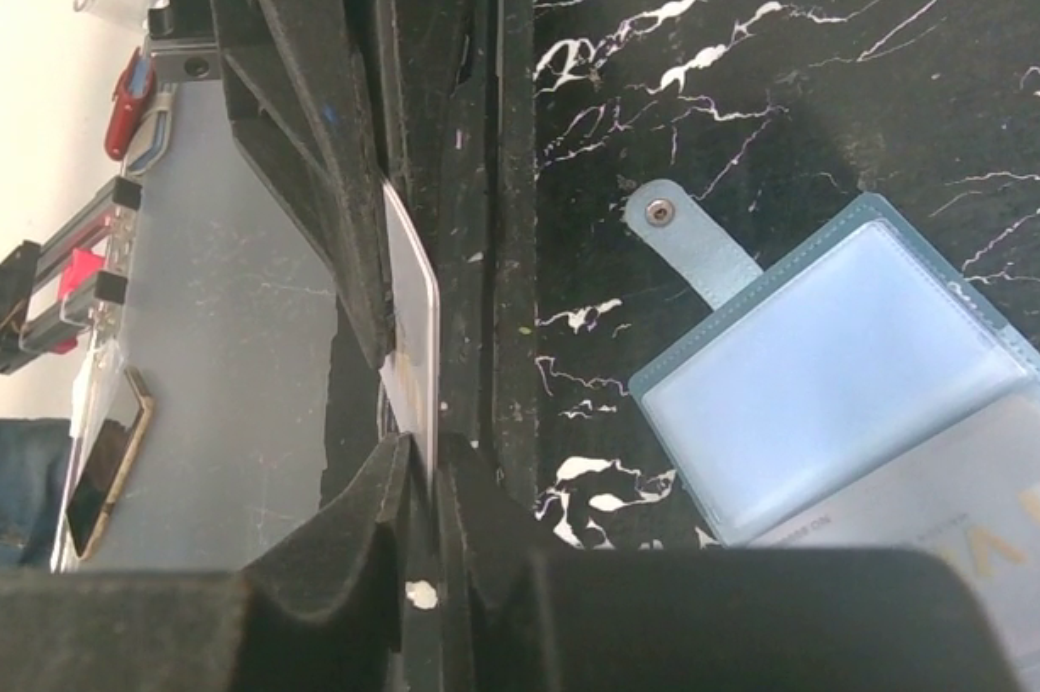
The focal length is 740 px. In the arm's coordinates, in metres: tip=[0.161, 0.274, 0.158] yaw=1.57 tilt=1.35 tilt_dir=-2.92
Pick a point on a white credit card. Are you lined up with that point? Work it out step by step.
White credit card: at (413, 363)
Where the gripper would land if lowered straight down: (720, 520)
Error right in the picture ≈ 0.012 m (measured in the arm's xy plane; from this camera angle, the point appears left of the landing spot)
Error up in the picture ≈ 0.011 m
Picture right, in the arm's axes = (cos(yaw), sin(yaw)) = (cos(1.57), sin(1.57)) = (0.001, 1.000)
Picture up, in the arm's axes = (-sin(yaw), cos(yaw)) = (-1.000, 0.001)
Move = error right * picture right + error up * picture up = 0.012 * (0.001, 1.000) + 0.011 * (-1.000, 0.001) = (-0.011, 0.012) m
New position = tip + move = (0.161, 0.274) + (-0.011, 0.012) = (0.150, 0.286) m
Distance to move = sqrt((-0.011)^2 + 0.012^2) = 0.016 m
Lined up (within 0.02 m)? 0.016 < 0.02, so yes
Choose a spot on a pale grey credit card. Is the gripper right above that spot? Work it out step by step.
Pale grey credit card: at (1003, 497)
Where the gripper would land if lowered straight down: (720, 520)
Error right in the picture ≈ 0.077 m
Error up in the picture ≈ -0.005 m (measured in the arm's xy plane; from this camera angle, the point appears above the landing spot)
Picture right, in the arm's axes = (cos(yaw), sin(yaw)) = (cos(1.57), sin(1.57)) = (0.001, 1.000)
Picture up, in the arm's axes = (-sin(yaw), cos(yaw)) = (-1.000, 0.001)
Move = error right * picture right + error up * picture up = 0.077 * (0.001, 1.000) + (-0.005) * (-1.000, 0.001) = (0.005, 0.077) m
New position = tip + move = (0.161, 0.274) + (0.005, 0.077) = (0.166, 0.351) m
Distance to move = sqrt(0.005^2 + 0.077^2) = 0.077 m
Lined up (within 0.02 m)? 0.077 >= 0.02, so no
